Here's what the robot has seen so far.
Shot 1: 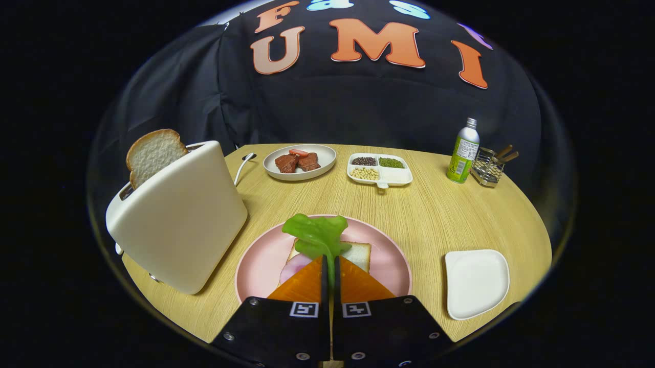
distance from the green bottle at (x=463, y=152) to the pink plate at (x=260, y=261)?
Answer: 51 centimeters
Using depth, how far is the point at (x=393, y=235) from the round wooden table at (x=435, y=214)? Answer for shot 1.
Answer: 12 centimeters
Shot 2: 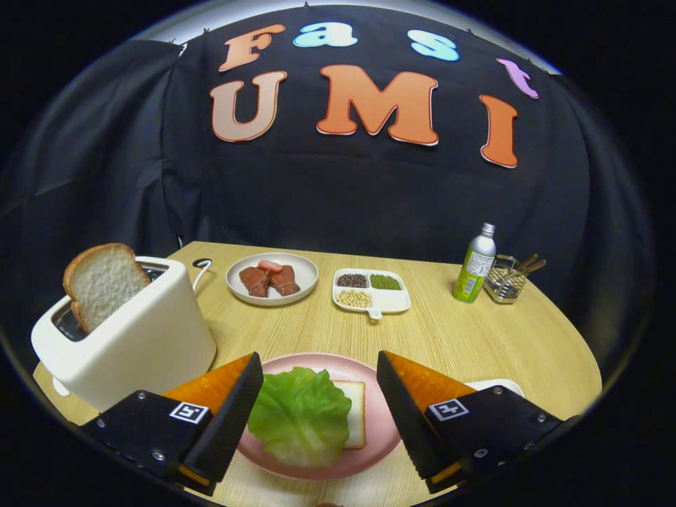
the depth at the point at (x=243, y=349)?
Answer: 30 centimeters
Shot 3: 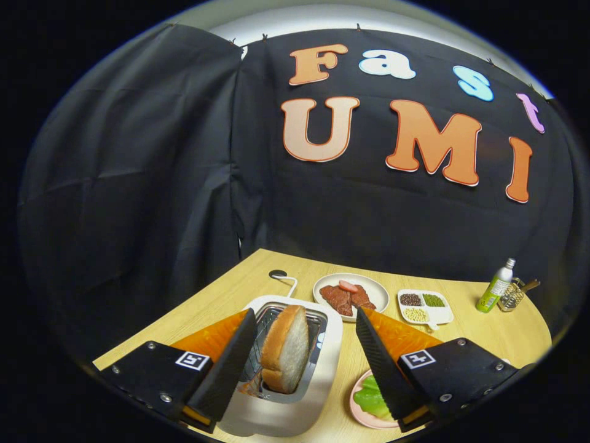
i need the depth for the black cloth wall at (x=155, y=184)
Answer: 56 centimeters
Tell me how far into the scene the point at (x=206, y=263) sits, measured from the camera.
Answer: 81 centimeters
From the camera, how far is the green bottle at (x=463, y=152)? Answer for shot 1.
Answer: 33 centimeters
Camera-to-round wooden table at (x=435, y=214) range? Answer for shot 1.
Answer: 29 centimeters
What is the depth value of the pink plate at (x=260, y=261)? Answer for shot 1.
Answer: 19 centimeters
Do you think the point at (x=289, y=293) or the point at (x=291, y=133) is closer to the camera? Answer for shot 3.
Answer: the point at (x=289, y=293)
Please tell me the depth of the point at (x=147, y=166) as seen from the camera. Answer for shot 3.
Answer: 51 centimeters
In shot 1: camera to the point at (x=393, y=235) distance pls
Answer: 25 centimeters
